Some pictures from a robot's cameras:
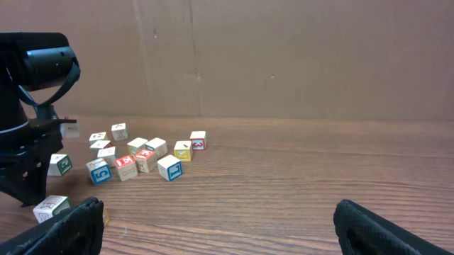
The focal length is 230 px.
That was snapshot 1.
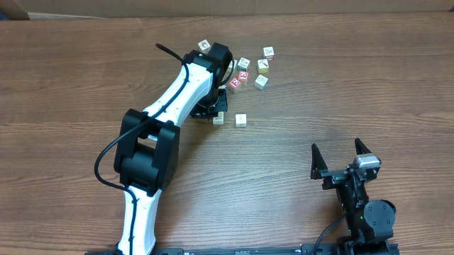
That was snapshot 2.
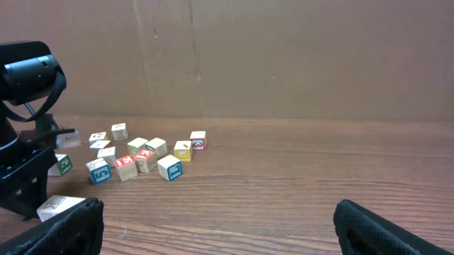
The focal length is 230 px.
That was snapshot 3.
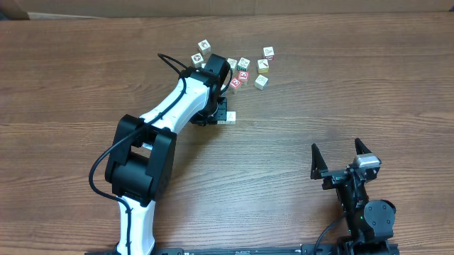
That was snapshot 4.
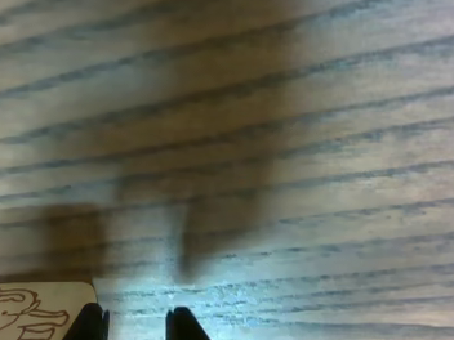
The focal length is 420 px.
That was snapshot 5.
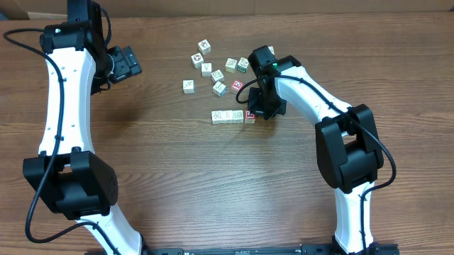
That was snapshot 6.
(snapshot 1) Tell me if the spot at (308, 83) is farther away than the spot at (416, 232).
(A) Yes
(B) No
(A)
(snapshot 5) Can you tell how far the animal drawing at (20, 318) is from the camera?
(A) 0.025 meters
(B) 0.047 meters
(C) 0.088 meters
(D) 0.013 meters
(C)
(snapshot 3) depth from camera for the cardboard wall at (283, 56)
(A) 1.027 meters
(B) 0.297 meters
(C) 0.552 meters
(C)
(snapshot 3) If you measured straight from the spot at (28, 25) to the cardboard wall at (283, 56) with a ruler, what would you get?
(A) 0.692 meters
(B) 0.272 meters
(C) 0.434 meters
(A)
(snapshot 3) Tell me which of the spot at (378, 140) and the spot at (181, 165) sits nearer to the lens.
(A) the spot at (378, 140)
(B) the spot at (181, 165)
(B)
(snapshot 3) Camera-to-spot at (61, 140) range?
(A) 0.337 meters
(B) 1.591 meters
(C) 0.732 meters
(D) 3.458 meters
(A)
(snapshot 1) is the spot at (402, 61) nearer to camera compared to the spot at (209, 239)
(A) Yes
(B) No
(B)
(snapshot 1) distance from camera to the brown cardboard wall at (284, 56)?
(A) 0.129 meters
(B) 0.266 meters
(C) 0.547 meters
(C)
